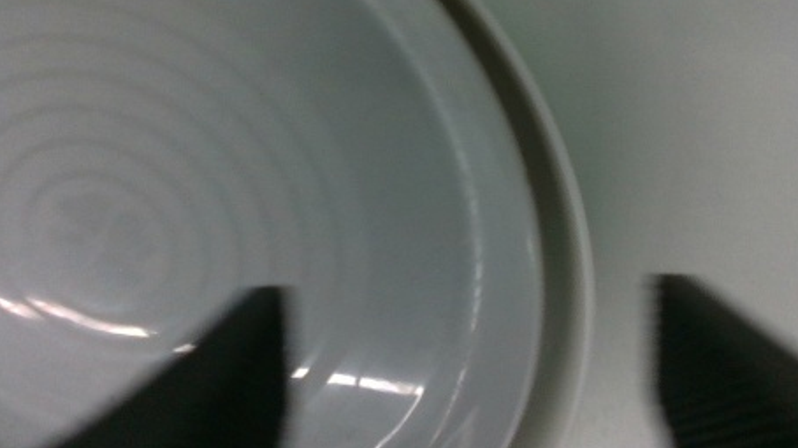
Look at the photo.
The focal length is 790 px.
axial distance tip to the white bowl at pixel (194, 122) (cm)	6.4
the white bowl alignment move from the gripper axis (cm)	6.0 left, 1.9 up
